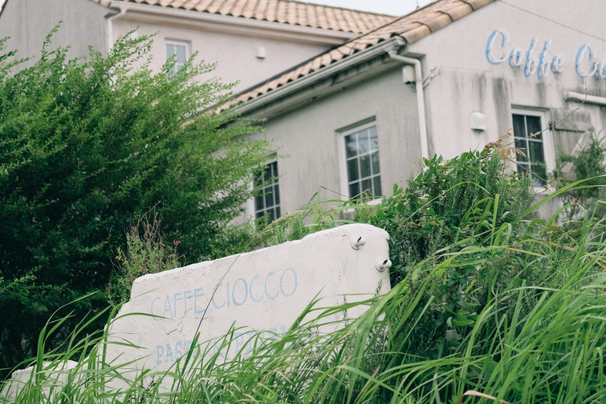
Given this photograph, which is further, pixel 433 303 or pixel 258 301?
pixel 258 301

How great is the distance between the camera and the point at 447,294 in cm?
341

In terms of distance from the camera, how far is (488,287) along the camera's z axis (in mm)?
3393

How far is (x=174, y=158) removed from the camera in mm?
7110

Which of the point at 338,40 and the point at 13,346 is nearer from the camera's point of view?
the point at 13,346

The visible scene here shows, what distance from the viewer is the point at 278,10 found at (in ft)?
58.8

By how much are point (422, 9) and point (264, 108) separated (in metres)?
3.05

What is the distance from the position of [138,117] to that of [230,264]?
2.71 meters

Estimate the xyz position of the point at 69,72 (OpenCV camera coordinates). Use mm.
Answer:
(-1946, -1080, 6938)

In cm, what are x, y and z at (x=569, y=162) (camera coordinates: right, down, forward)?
(382, -57, 1161)

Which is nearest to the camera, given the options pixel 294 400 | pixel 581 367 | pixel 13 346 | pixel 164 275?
pixel 581 367

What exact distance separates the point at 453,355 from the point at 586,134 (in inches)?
393

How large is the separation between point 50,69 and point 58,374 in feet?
12.2

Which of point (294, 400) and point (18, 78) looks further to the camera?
point (18, 78)

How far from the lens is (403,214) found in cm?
410

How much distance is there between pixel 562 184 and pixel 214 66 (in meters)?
5.41

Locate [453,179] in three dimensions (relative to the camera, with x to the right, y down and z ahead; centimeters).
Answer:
(74, -11, 399)

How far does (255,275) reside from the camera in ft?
14.7

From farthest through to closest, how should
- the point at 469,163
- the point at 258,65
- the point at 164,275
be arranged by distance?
the point at 258,65 → the point at 164,275 → the point at 469,163

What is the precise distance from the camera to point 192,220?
23.2 ft

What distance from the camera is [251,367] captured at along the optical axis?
11.3ft

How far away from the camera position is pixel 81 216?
661 centimetres

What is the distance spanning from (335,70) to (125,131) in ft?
16.9
